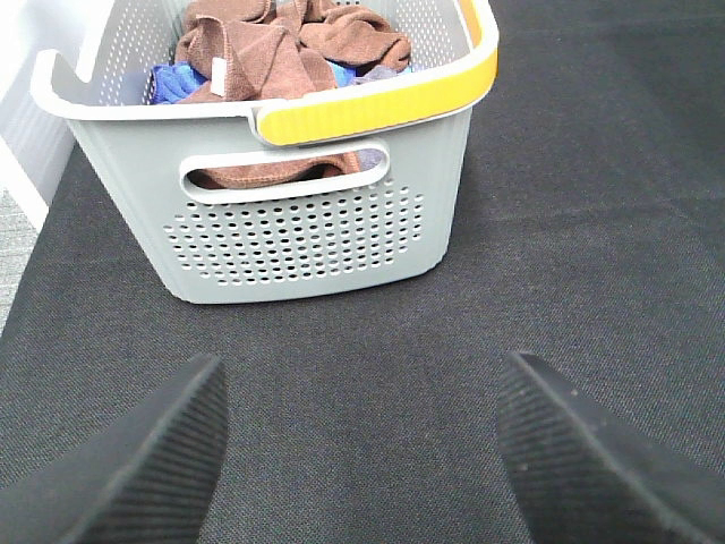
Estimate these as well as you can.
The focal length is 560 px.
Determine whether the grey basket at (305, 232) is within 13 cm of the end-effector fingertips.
No

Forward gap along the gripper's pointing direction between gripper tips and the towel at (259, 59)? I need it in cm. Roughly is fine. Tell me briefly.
The towel at (259, 59): 40 cm.

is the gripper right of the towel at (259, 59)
Yes

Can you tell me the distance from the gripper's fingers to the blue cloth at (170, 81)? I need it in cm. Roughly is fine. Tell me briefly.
About 45 cm from the blue cloth at (170, 81).

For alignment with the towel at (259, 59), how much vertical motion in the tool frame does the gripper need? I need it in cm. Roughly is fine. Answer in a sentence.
You need 5 cm up.

